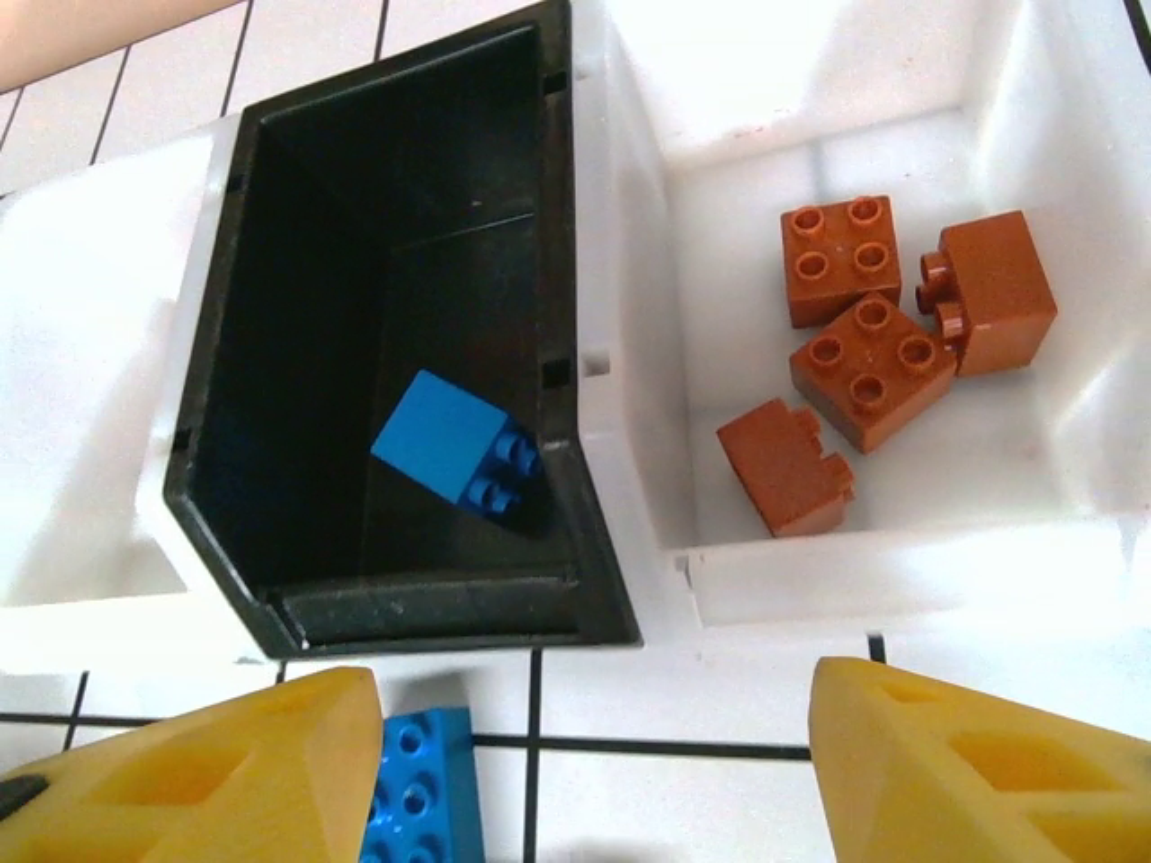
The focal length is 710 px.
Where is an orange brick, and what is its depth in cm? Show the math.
Pixel: (797, 486)
Endpoints: (748, 495), (821, 451)
Apparent size = sqrt((821 - 748)^2 + (495 - 451)^2) = 85 px
True size: about 2.1 cm
Distance from the camera = focal length * true size / apparent size = 710 * 2.1 / 85 = 17.5 cm
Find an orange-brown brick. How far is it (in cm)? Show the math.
Pixel: (840, 256)
Endpoints: (786, 269), (896, 253)
Apparent size = sqrt((896 - 786)^2 + (269 - 253)^2) = 111 px
True size: about 3.1 cm
Distance from the camera = focal length * true size / apparent size = 710 * 3.1 / 111 = 19.8 cm
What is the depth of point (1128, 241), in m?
0.135
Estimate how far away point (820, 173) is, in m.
0.241
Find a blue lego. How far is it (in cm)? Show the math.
Pixel: (457, 444)
Endpoints: (396, 408), (521, 483)
Apparent size = sqrt((521 - 396)^2 + (483 - 408)^2) = 146 px
True size: about 4.7 cm
Distance from the camera = focal length * true size / apparent size = 710 * 4.7 / 146 = 22.9 cm
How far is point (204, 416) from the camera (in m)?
0.198
